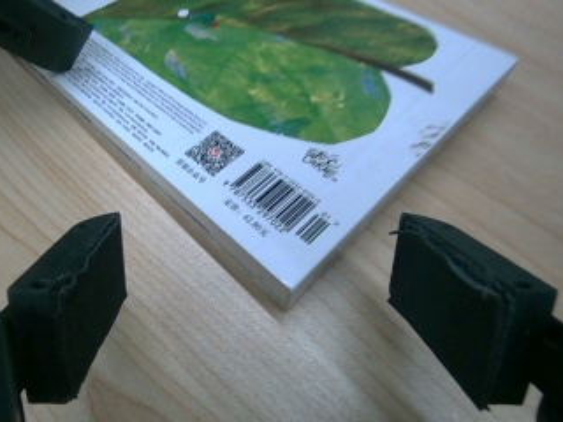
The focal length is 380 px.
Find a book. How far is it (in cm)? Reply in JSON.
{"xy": [271, 108], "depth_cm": 13.5}
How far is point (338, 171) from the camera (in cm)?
11.8
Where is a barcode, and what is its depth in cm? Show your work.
Position in the image: (266, 189)
Endpoints: (246, 173), (301, 217)
Span in the image = √((301 - 246)² + (217 - 173)²) = 70 px
Actual span ≈ 2.2 cm
Depth = focal length × actual span / span in the image = 380 × 2.2 / 70 = 11.9 cm
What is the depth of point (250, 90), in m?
0.141
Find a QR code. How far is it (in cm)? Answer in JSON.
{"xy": [215, 153], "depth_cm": 12.6}
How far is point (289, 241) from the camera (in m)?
0.108
